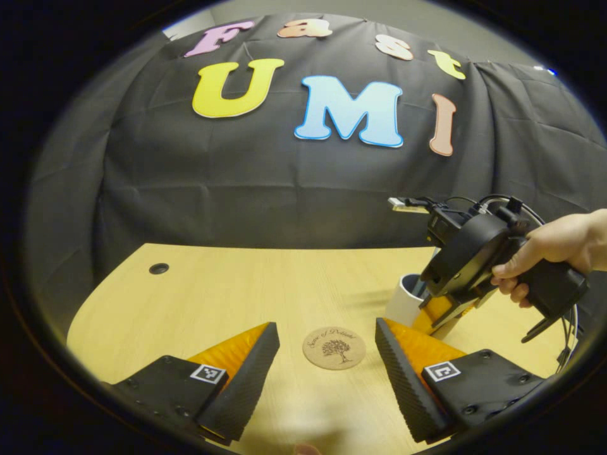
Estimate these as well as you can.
<question>What's the 3D distance the wooden desktop @ 225,291 to the coaster @ 334,348 (millimeters)?</question>
<answer>About 279 mm.</answer>
<question>Is the separation between the cup @ 403,300 and the camera under 600 mm?</question>
<answer>Yes.</answer>
<question>For this image, determine the depth of the wooden desktop @ 225,291. Give it in millimeters.</question>
<answer>About 421 mm.</answer>
<question>distance camera the surface at 332,315
Give it in millimeters.</question>
<answer>About 363 mm.</answer>
<question>600 mm: is the coaster @ 334,348 farther than that from the camera?</question>
<answer>No.</answer>
<question>Estimate how far from the lens the surface at 341,308 is. Give it in millimeters.</question>
<answer>About 385 mm.</answer>
<question>Camera-to-surface at 195,291 range (millimeters)?</question>
<answer>About 403 mm.</answer>
<question>Of the two, the surface at 234,107 and the surface at 335,321, which is closest to the camera?</question>
<answer>The surface at 335,321.</answer>
